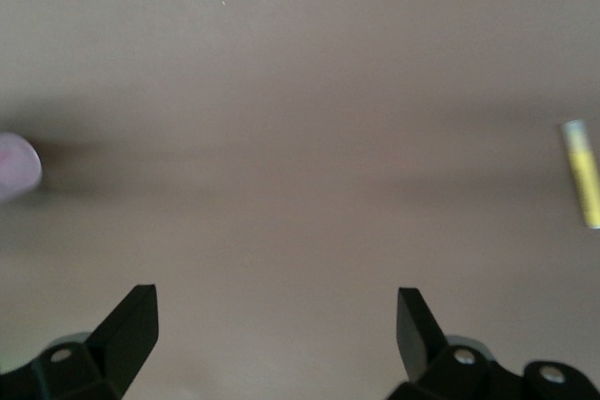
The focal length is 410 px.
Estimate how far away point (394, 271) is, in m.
0.52
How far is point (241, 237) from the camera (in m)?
0.55
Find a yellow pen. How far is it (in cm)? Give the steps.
Pixel: (585, 175)
Opposite edges: (573, 179), (598, 172)
Span in the image = sqrt((598 - 573)**2 + (179 - 172)**2) = 26 px
Physical span ~ 2.8 cm
Distance from the camera = focal length * physical span / span in the image = 410 * 2.8 / 26 = 44.2 cm
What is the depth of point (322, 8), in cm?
45.2
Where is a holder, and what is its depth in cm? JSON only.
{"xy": [3, 168], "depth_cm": 49.7}
